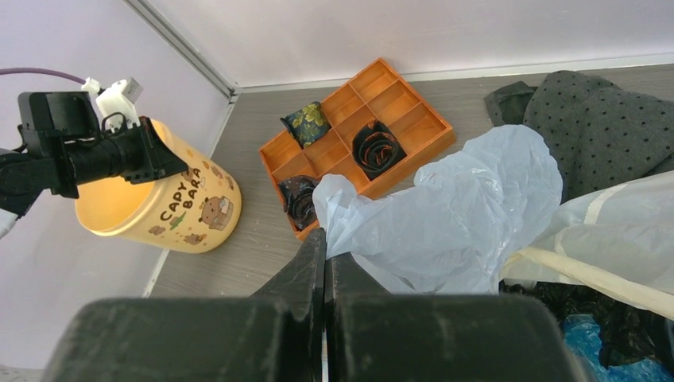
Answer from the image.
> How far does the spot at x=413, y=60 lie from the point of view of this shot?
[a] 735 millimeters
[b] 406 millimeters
a
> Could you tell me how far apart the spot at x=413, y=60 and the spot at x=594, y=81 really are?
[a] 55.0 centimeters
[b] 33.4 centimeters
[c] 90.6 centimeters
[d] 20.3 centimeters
b
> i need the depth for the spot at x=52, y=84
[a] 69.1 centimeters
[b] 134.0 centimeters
a
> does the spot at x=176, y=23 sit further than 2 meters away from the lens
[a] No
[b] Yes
a
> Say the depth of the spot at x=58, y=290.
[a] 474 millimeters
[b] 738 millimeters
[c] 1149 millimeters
b
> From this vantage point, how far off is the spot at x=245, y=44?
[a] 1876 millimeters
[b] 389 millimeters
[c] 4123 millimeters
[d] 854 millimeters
d
